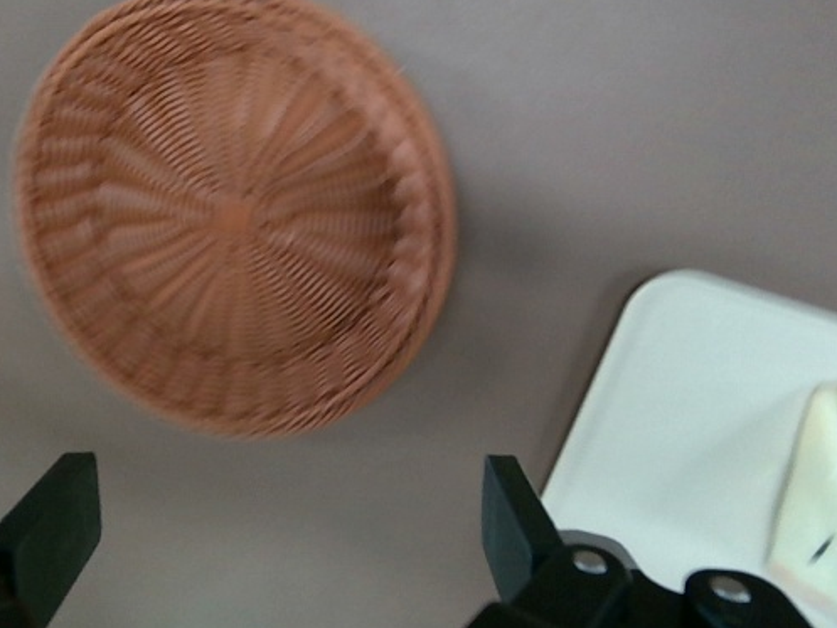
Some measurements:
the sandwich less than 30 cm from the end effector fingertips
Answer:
No.
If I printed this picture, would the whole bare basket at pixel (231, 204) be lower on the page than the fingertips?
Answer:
No.
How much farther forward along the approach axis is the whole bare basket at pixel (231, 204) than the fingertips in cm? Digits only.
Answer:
29.9
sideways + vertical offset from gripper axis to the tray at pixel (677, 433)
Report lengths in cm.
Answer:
24.1 right; 11.5 down
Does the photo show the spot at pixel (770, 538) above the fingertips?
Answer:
No.
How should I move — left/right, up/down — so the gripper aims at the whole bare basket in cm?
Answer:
6.4 left; 3.8 up
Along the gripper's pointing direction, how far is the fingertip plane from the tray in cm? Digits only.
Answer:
26.4
